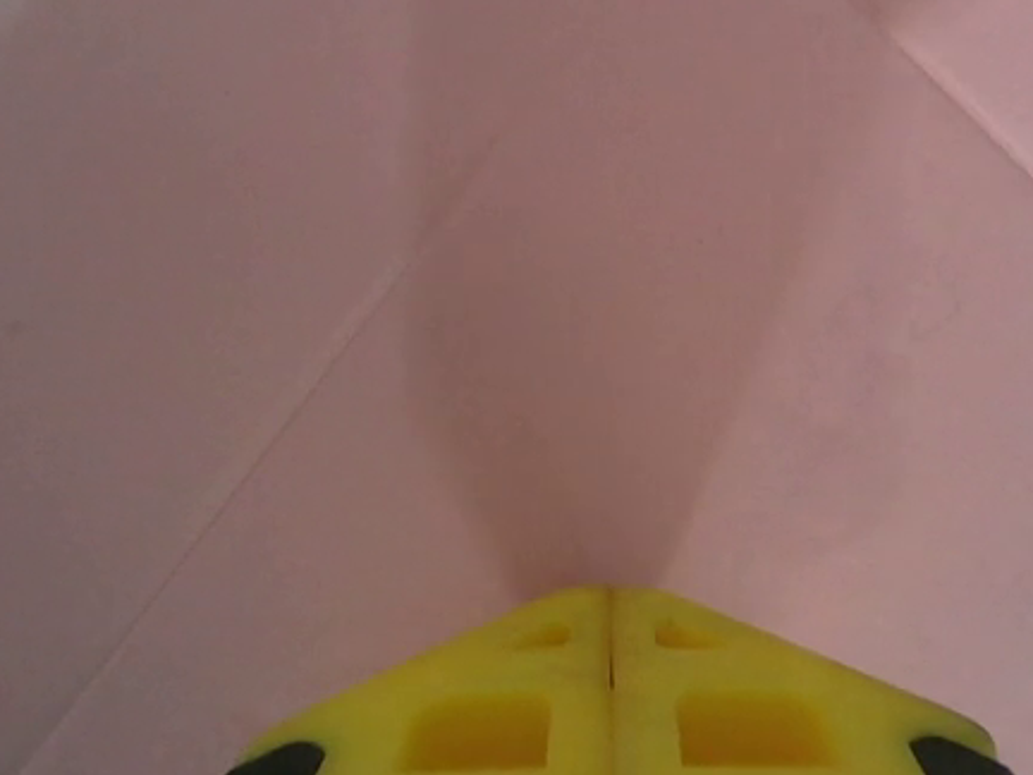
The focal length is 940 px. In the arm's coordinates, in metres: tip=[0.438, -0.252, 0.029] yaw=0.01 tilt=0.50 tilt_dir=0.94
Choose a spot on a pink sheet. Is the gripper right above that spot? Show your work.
Pink sheet: at (642, 187)
Spot straight below the gripper: (595, 621)
Error right in the image ~ 0.004 m
Error up in the image ~ 0.045 m
Image right, in the arm's axes = (cos(yaw), sin(yaw)) = (cos(0.01), sin(0.01)) = (1.000, 0.010)
Image up, in the arm's axes = (-sin(yaw), cos(yaw)) = (-0.010, 1.000)
Move = error right * image right + error up * image up = 0.004 * (1.000, 0.010) + 0.045 * (-0.010, 1.000) = (0.004, 0.045) m
New position = tip + move = (0.438, -0.252) + (0.004, 0.045) = (0.442, -0.207) m
Length of the move = sqrt(0.004**2 + 0.045**2) = 0.045 m
Lined up (within 0.02 m)? 0.045 >= 0.02, so no
